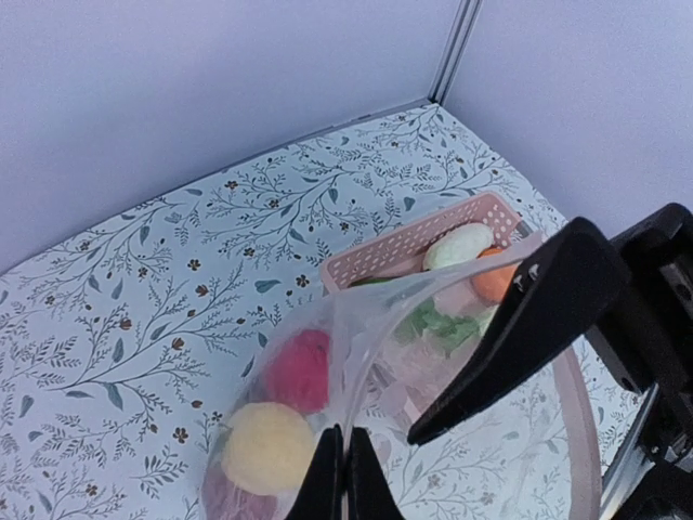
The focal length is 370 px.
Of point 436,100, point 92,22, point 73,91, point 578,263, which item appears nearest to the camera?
point 578,263

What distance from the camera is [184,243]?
465 mm

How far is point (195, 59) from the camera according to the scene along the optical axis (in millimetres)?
396

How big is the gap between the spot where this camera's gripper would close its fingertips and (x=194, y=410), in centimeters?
32.6

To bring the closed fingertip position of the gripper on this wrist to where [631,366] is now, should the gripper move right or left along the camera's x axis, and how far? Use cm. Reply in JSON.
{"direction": "right", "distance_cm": 10.5}

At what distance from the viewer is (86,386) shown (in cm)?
33.8

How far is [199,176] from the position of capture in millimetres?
548

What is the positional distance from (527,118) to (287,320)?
0.615 metres

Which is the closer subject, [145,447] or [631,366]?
[631,366]

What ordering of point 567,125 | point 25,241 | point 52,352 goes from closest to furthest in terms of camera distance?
point 52,352
point 25,241
point 567,125

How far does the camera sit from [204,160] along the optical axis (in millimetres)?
532

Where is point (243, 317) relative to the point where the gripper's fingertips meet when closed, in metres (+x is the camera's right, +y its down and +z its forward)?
(-0.119, 0.022, 0.328)

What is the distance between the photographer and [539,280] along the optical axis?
0.274ft

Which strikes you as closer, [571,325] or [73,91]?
[571,325]

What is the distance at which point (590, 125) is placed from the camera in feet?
1.794

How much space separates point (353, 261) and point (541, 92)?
0.526 metres

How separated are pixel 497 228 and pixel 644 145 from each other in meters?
0.337

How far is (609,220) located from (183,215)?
0.753m

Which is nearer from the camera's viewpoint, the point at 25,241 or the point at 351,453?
the point at 351,453

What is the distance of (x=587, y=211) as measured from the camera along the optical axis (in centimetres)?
62.8

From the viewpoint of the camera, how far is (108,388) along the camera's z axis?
34.3 cm

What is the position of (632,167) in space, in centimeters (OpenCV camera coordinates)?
(52.2, -15.8, 51.1)

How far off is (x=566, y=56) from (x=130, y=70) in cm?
69.4

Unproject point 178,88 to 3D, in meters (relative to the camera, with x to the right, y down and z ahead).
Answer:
(-0.213, -0.215, 0.411)

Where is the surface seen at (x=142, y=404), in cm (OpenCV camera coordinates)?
(-22.1, 16.4, 34.3)

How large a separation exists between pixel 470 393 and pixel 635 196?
0.680m

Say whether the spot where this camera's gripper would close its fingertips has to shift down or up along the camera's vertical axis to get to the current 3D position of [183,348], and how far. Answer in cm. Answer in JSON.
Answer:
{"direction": "down", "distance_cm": 5.5}
